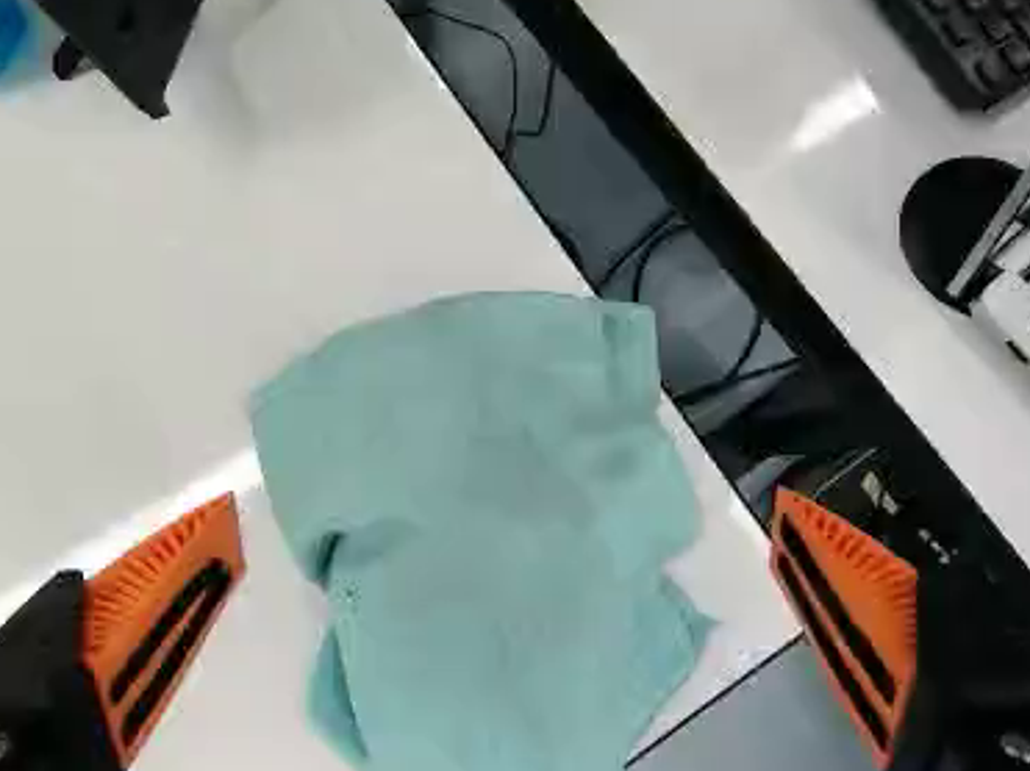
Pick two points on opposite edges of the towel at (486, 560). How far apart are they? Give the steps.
Physical size ≈ 17.0 cm
Opposite edges: (325, 592), (698, 518)
Size in pixels = √((698 - 325)² + (592 - 518)²) = 380 px
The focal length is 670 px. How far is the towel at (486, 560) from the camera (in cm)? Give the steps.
Distance = focal length · physical size / size in pixels = 670 · 17.0 / 380 = 30.0 cm
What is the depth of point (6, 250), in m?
0.34
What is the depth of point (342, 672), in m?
0.30
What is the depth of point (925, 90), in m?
0.36
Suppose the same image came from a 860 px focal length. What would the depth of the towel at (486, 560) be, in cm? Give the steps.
Distance = focal length · physical size / size in pixels = 860 · 17.0 / 380 = 38.5 cm
